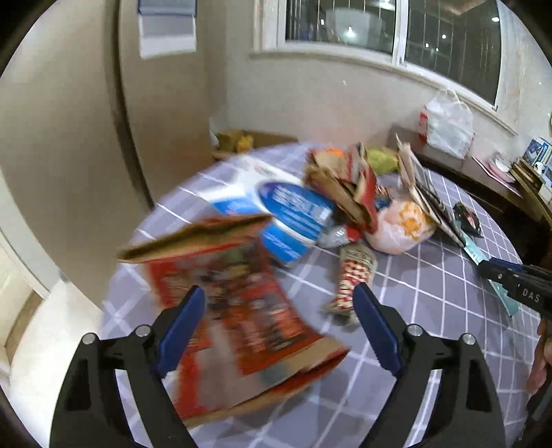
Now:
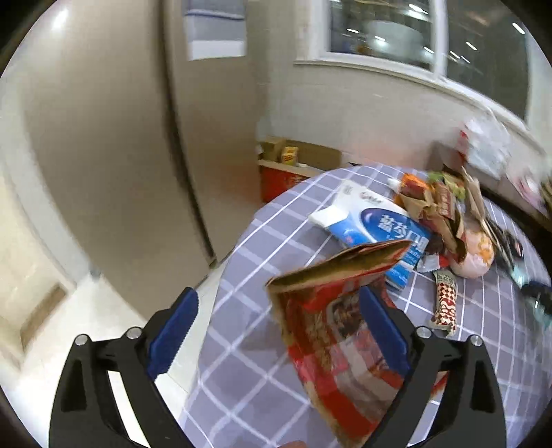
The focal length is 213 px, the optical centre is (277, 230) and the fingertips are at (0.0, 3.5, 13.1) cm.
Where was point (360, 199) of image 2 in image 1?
[256, 173]
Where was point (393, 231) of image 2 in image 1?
[290, 203]
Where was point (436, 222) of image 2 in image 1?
[327, 188]
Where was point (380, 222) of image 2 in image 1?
[275, 195]
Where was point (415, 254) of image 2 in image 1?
[315, 227]
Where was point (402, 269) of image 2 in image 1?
[297, 244]
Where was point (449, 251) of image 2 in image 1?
[353, 221]
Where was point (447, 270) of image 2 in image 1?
[362, 245]
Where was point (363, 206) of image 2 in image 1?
[257, 180]
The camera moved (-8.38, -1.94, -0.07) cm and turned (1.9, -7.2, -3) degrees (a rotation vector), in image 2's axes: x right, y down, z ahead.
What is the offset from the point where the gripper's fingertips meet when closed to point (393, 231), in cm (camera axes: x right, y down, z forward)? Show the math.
Same point in image 1: (290, 203)
Lens distortion: too large to triangulate
Depth ~ 18.0 cm
Right of the camera ~ 11.0 cm
Down from the camera ~ 0.1 cm
From the fingertips = (right, down, depth) - fingertips = (11.0, 0.1, 18.0) - (0.0, 3.5, 13.1) = (11.0, -3.4, 4.9) cm
Is that point where the fingertips would close? no
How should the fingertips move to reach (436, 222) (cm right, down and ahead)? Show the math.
Same point in image 1: (327, 188)
Lens distortion: too large to triangulate
Depth ~ 15.1 cm
Right of the camera ~ 14.2 cm
Down from the camera ~ -0.7 cm
From the fingertips = (right, down, depth) - fingertips = (14.2, -0.7, 15.1) - (0.0, 3.5, 13.1) = (14.2, -4.2, 2.0) cm
Is that point where the fingertips would close? no
